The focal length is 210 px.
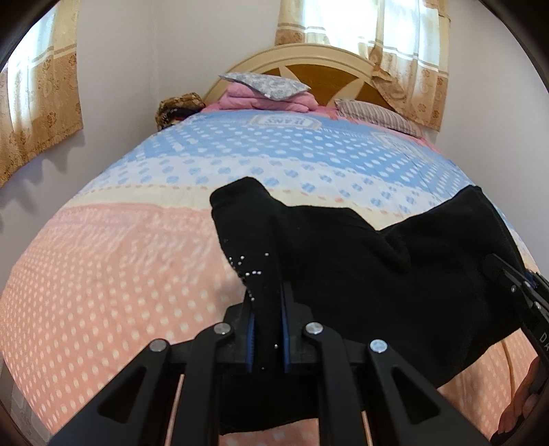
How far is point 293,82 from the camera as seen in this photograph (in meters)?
1.017

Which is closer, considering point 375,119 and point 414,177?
point 414,177

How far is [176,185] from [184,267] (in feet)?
0.717

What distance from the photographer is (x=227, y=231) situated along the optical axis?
4.85 inches

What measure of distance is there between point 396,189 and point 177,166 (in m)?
0.535

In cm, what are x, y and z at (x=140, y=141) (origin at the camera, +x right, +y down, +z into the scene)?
(-105.7, -76.8, 138.4)

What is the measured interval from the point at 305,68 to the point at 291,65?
10.6 centimetres

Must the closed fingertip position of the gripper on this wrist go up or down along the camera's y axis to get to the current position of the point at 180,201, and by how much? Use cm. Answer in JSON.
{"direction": "up", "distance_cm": 9.4}

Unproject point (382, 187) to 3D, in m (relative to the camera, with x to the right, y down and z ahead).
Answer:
(0.268, -0.112, 0.437)

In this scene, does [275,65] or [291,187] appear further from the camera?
[275,65]

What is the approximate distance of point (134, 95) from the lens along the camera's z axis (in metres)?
1.131

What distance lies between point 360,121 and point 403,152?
0.499 m

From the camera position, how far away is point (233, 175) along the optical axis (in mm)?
424

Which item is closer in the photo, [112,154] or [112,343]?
[112,343]

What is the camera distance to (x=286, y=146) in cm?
57.0

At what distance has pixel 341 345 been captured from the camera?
6.5 cm

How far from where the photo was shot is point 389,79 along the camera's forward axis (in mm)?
1077

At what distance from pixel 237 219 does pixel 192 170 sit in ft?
1.225

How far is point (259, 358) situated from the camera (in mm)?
75

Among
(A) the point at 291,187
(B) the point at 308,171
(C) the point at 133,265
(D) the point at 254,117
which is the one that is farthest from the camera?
(D) the point at 254,117

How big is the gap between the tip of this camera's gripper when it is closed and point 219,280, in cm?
12.2

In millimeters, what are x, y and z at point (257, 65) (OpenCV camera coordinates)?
(-81, -1289, 1220)

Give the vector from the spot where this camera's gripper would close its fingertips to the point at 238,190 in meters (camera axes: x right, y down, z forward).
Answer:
(-0.020, -0.065, 0.011)

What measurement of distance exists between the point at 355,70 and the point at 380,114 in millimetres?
427

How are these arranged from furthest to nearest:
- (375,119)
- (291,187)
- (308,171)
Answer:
(375,119), (308,171), (291,187)

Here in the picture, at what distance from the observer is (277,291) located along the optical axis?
3.83 inches

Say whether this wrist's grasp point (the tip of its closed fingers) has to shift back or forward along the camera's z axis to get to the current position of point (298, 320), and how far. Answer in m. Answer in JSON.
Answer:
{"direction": "back", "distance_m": 0.049}
